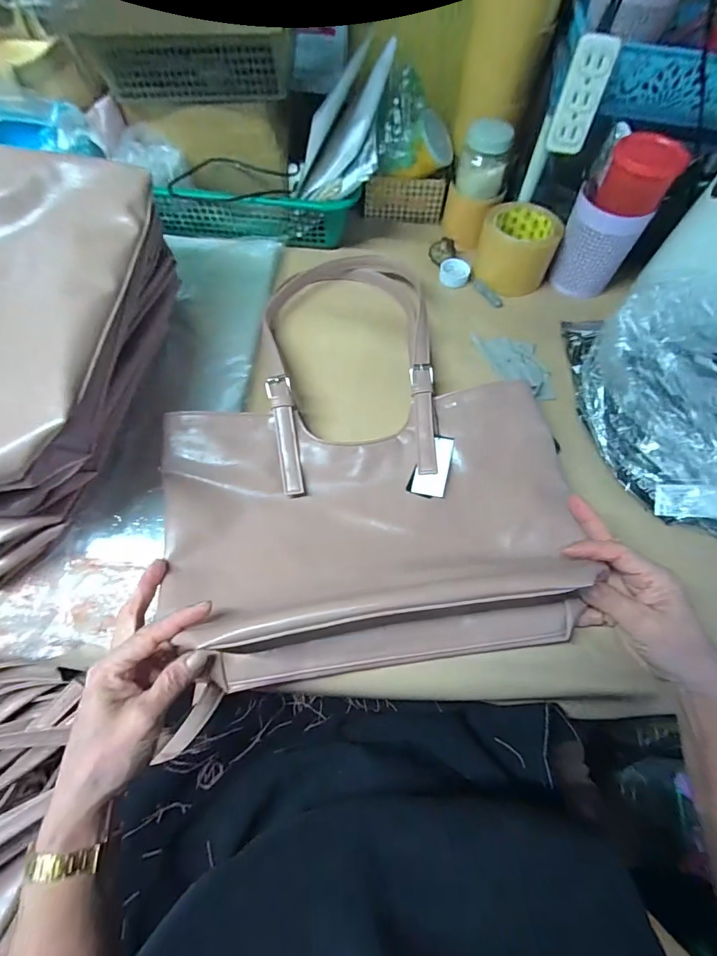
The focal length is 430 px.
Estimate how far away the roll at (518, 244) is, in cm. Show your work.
Edges: (540, 206), (499, 296)
Real size: about 13.7 cm
Apparent size = sqrt((540 - 499)^2 + (296 - 206)^2) = 99 px
Depth = focal length * real size / apparent size = 430 * 13.7 / 99 = 59.5 cm
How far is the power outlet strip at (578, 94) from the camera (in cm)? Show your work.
Edges: (604, 34), (558, 154)
Real size: about 14.3 cm
Apparent size = sqrt((604 - 558)^2 + (154 - 34)^2) = 129 px
Depth = focal length * real size / apparent size = 430 * 14.3 / 129 = 47.7 cm
